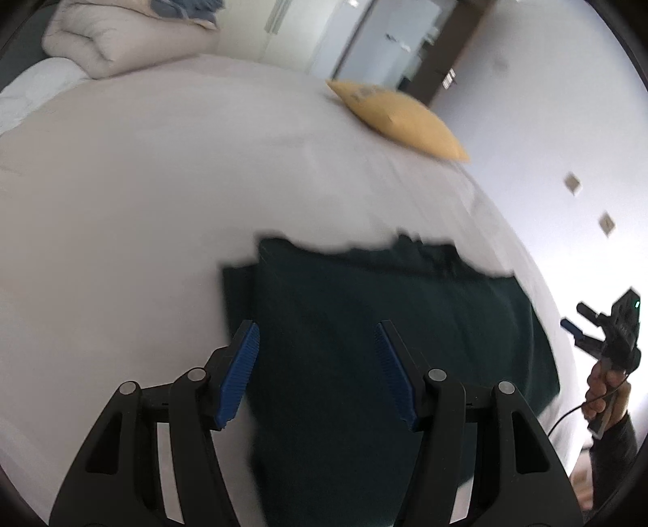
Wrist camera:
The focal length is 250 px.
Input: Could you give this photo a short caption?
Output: A black gripper hovers over dark fabric laid out on a pale bed.
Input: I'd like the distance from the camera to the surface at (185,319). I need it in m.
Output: 0.169 m
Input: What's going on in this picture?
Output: A two-fingered black gripper with blue pads is poised above a dark green piece of clothing on a bed, while a hand at the right holds a similar device.
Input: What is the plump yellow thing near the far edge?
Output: Pillow
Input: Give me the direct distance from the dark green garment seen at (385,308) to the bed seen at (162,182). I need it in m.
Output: 0.281 m
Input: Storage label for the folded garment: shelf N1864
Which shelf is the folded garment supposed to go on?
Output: Shelf N1864
